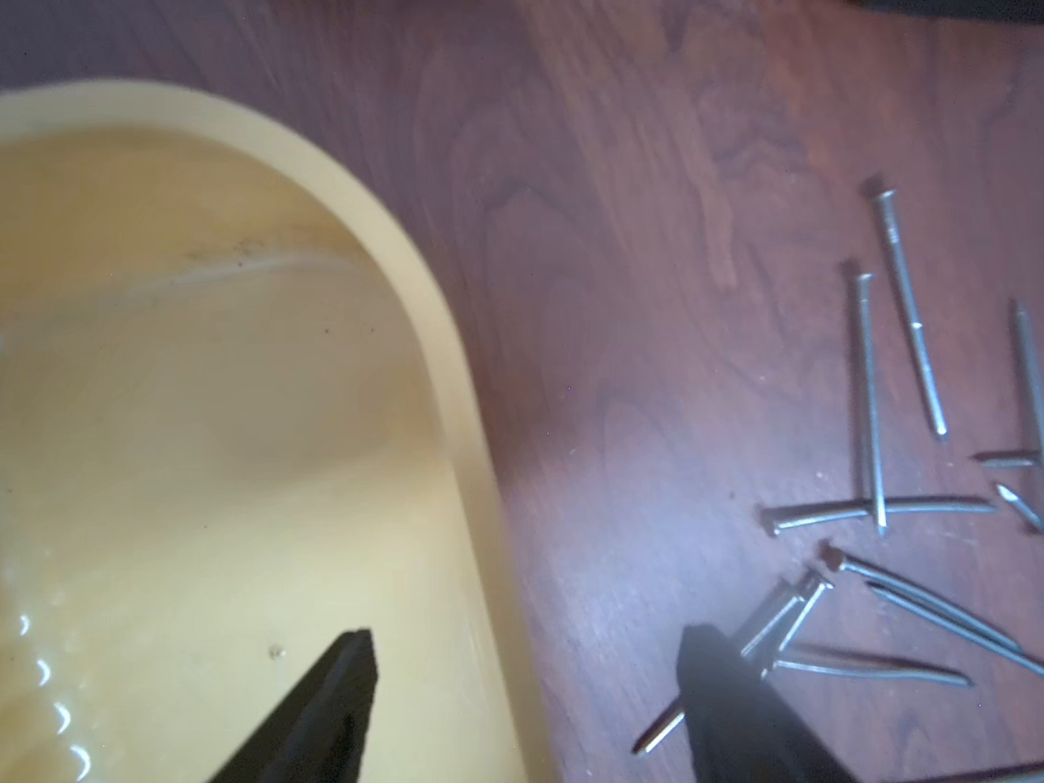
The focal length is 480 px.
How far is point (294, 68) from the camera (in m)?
0.13
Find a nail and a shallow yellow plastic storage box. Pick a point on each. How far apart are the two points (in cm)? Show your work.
Nail: pixel (883, 199), depth ≈ 14.0 cm
Shallow yellow plastic storage box: pixel (175, 459), depth ≈ 14.0 cm
Offset across the image ≈ 22.1 cm
Depth offset = 14.0 − 14.0 = 0.0 cm
Total distance = √(offset across the image² + depth offset²) = √(22.1² + 0.0²) = 22.1 cm
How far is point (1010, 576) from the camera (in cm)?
15.5
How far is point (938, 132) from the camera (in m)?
0.14
